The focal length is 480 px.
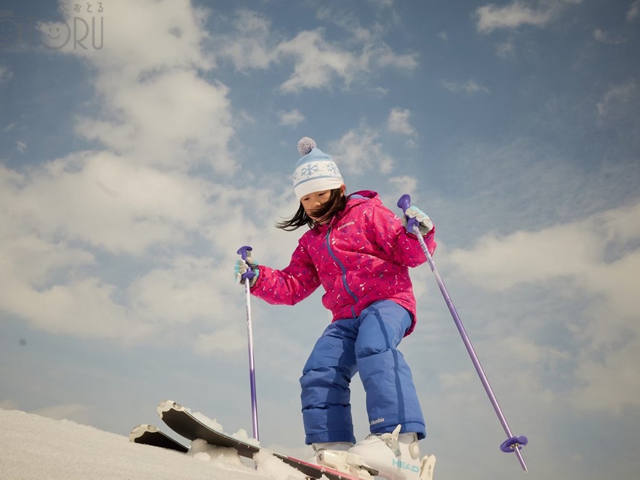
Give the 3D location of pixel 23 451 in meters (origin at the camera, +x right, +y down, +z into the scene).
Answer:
(-0.92, 0.66, 1.50)

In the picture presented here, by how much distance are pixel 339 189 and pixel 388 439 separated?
2.35 m

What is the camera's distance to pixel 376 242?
401 centimetres

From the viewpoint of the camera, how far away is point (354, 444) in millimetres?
3259

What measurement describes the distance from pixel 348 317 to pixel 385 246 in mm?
642

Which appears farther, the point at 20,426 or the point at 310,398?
the point at 310,398

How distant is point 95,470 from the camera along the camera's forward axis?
1464 millimetres

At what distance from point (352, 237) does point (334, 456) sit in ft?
5.85

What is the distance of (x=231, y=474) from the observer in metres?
1.91

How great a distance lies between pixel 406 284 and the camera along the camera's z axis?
12.9ft

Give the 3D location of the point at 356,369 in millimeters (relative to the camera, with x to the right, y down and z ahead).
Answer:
(283, 1002, 3735)

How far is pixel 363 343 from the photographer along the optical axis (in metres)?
3.33

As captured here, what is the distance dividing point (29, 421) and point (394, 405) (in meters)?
2.00

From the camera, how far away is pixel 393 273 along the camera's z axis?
12.7 feet

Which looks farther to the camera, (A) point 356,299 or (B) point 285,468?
(A) point 356,299

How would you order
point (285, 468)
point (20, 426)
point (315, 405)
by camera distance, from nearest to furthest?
point (20, 426)
point (285, 468)
point (315, 405)

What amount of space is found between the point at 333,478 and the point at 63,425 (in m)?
1.32

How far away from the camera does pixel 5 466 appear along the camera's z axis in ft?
4.25

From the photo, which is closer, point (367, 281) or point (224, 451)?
point (224, 451)

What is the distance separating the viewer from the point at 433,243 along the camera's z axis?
12.8 ft

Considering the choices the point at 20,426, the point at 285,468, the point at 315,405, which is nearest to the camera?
the point at 20,426

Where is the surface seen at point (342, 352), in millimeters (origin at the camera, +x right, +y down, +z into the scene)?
(173, 847, 3643)

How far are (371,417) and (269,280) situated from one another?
5.96ft
